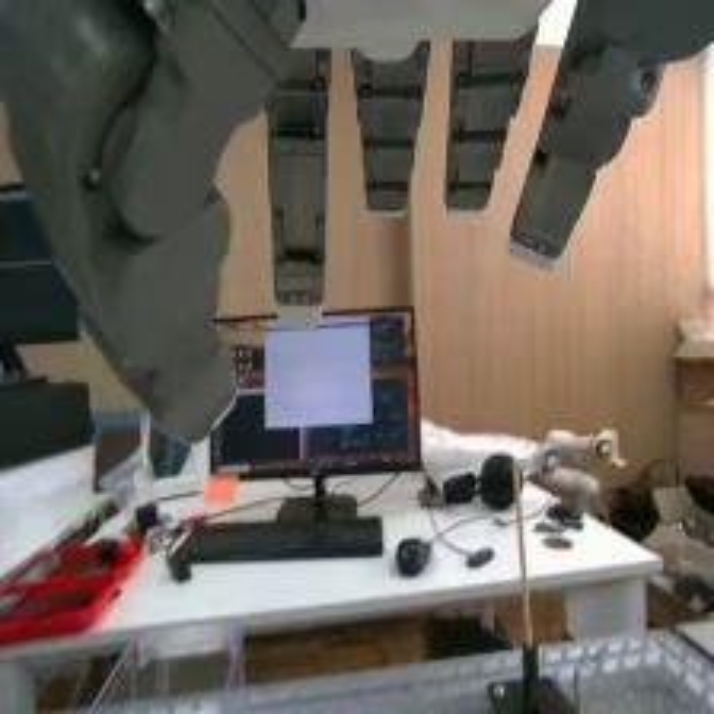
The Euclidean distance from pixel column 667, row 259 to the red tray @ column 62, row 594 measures 357 cm.
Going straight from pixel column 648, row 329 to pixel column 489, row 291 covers 118 cm.
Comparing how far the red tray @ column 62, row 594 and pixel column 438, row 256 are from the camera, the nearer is the red tray @ column 62, row 594.
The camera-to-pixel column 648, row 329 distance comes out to 296 cm.
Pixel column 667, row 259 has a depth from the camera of 300 cm.
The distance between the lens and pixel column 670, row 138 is 305 cm.
